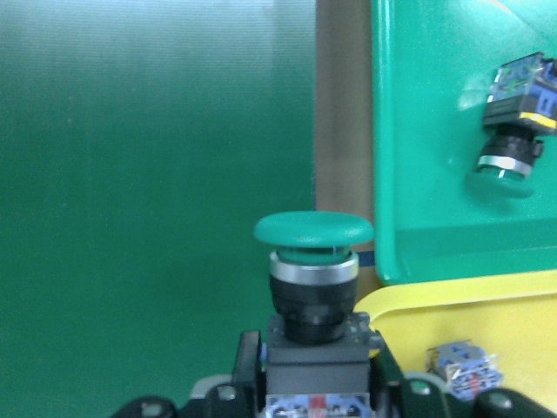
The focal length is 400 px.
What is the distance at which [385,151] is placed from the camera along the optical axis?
9.00 inches

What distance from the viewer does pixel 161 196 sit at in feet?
0.564

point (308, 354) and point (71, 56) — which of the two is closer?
point (308, 354)

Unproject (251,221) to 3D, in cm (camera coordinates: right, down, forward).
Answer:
(-1.3, 0.6, 17.8)

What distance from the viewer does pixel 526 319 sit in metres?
0.279

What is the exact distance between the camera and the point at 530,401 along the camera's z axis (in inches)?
4.11

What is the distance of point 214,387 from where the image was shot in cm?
11.3

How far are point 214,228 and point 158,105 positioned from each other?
0.056m

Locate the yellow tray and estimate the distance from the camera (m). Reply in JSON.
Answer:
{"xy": [505, 306], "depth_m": 0.275}

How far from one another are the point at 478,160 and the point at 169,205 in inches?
7.38

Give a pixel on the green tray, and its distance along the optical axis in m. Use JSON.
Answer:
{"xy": [417, 174], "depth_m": 0.257}

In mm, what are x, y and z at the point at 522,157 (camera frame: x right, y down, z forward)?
(139, -30, 232)

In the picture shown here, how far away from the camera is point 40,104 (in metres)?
0.162

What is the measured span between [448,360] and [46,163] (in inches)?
9.75

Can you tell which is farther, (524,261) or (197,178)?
(524,261)

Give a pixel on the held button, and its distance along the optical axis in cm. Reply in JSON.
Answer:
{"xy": [312, 231], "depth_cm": 13.1}

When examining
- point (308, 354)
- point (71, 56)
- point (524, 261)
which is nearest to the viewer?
point (308, 354)

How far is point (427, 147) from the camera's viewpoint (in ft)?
0.841

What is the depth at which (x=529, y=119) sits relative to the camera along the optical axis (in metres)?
0.225

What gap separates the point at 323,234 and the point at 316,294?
0.76 inches
